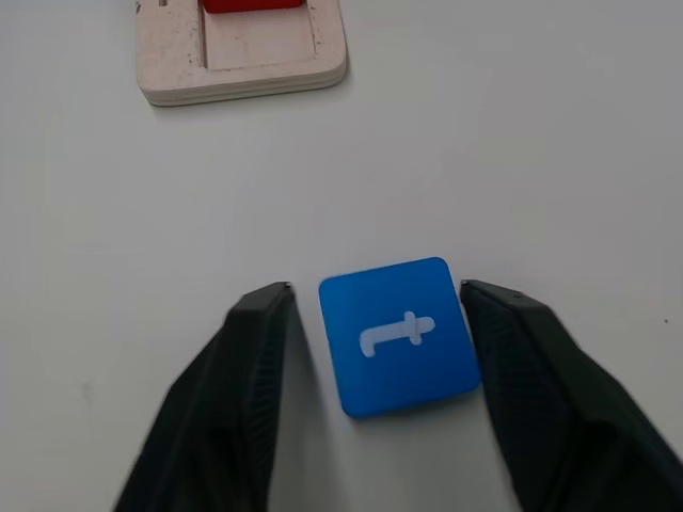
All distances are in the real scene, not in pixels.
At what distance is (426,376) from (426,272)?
2.4 centimetres

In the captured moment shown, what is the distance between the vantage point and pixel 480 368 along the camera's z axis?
9.4 cm

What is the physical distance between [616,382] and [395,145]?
81 millimetres

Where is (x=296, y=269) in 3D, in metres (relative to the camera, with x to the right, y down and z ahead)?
(-0.010, 0.003, 0.109)

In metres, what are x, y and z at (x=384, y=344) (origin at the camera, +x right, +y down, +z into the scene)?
(0.011, 0.020, 0.095)

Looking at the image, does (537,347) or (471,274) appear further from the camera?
(471,274)

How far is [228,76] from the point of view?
0.393 ft

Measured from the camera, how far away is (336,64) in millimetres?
124

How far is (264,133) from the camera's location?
0.12 metres

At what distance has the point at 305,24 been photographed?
12.7cm

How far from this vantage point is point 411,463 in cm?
9.4

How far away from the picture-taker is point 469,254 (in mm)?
111

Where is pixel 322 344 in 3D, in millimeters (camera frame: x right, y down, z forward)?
(-3, 21, 102)

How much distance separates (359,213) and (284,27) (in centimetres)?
6.2

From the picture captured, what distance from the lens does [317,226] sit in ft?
0.37

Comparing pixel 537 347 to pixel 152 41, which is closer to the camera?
pixel 537 347

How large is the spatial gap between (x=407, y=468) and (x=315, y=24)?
0.12m

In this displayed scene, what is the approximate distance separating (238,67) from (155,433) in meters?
0.10

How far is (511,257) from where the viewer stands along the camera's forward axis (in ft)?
0.36
